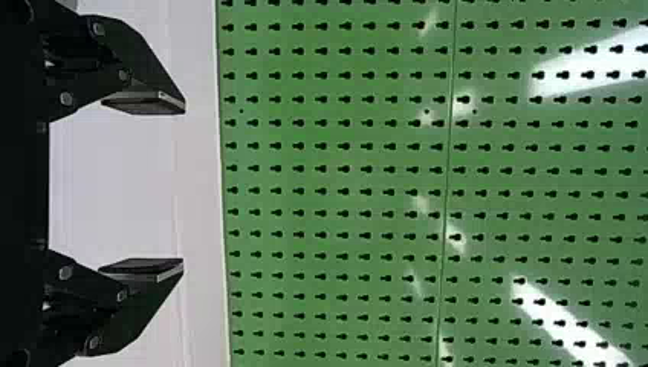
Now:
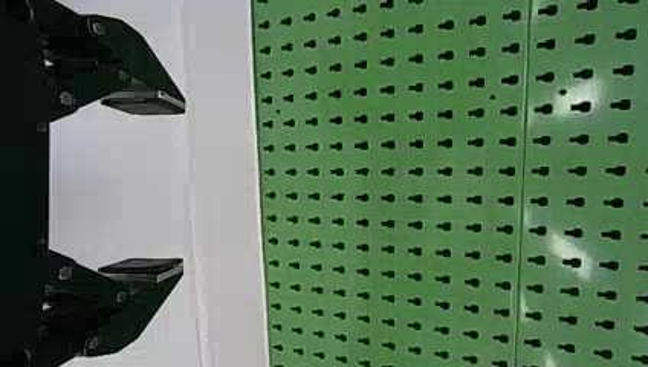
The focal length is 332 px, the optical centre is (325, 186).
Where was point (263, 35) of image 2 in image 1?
[227, 37]
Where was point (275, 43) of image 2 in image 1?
[239, 46]
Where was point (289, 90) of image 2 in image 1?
[253, 92]
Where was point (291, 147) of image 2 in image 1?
[254, 145]
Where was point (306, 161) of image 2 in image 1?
[269, 158]
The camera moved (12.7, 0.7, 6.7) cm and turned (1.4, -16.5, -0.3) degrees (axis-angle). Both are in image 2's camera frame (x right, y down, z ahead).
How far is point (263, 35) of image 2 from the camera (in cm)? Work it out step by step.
Match in image 1: (227, 37)
Lens distortion: small
With the camera's turn undone = (227, 37) rotated by (-1.4, 16.5, 0.3) degrees = (327, 52)
Shift in x = 327 − 263 = 64 px
Pixels from centre = 327 − 325 = 2 px
Depth = (focal length × move right − pixels from centre × move ahead) / shift = (332 × 12.7 − 2 × 6.7) / 64 = (4216.4 − 13.4) / 64 = 4203 / 64 = 65.7 cm
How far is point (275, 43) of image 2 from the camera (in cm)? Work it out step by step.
Match in image 1: (239, 46)
Lens distortion: small
With the camera's turn undone = (239, 46) rotated by (-1.4, 16.5, 0.3) degrees = (337, 59)
Shift in x = 337 − 275 = 62 px
Pixels from centre = 337 − 325 = 12 px
Depth = (focal length × move right − pixels from centre × move ahead) / shift = (332 × 12.7 − 12 × 6.7) / 62 = (4216.4 − 80.4) / 62 = 4136 / 62 = 66.7 cm
